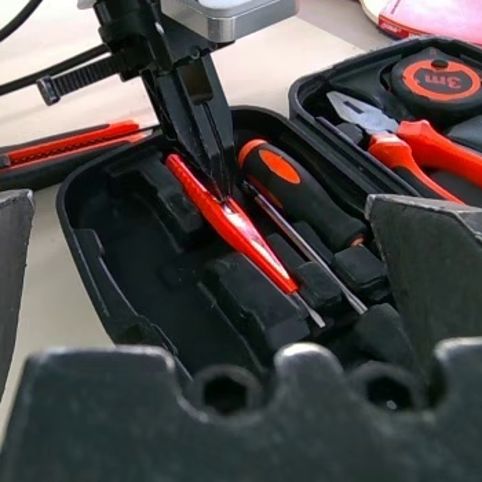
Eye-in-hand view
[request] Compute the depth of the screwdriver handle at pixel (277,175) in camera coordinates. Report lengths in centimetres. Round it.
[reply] approximately 27cm
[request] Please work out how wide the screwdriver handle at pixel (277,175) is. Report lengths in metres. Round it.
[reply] approximately 0.02m
